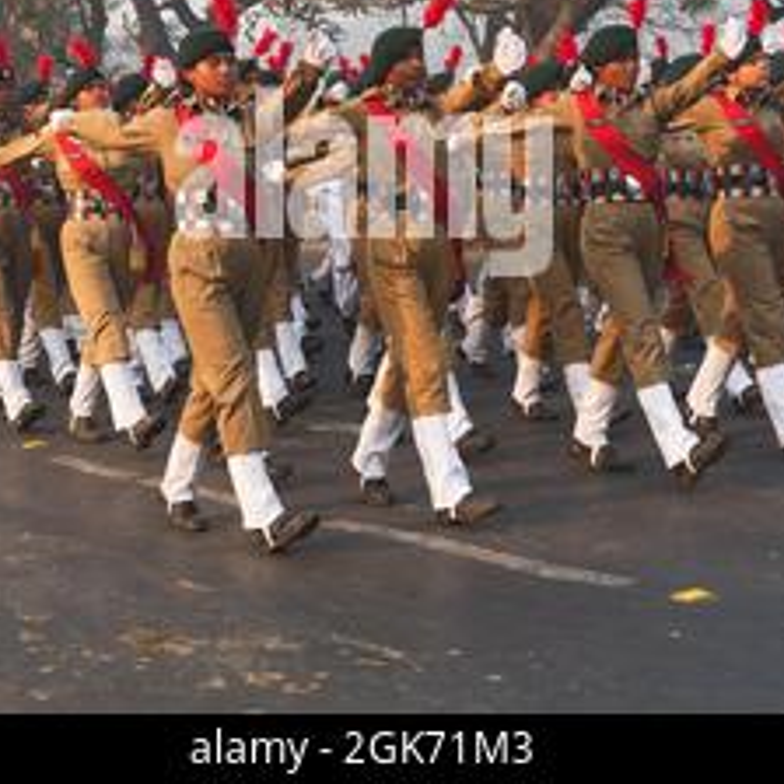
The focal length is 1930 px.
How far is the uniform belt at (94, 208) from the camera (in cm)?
1014.1
